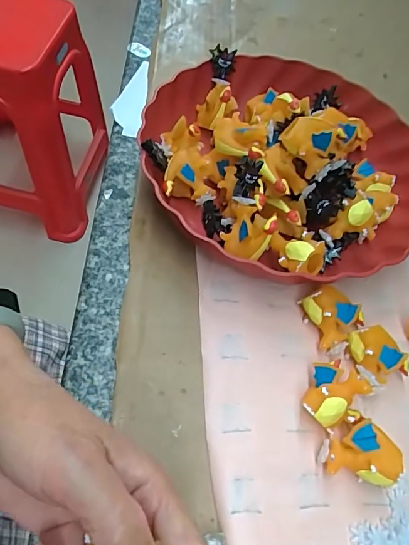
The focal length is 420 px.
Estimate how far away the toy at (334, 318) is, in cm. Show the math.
Edge pixels: (317, 289), (347, 340)
True span ≈ 4.2 cm
Span in pixels = sqrt((347 - 317)^2 + (340 - 289)^2) = 59 px
Distance from the camera = focal length * true span / span in pixels = 420 * 4.2 / 59 = 29.9 cm
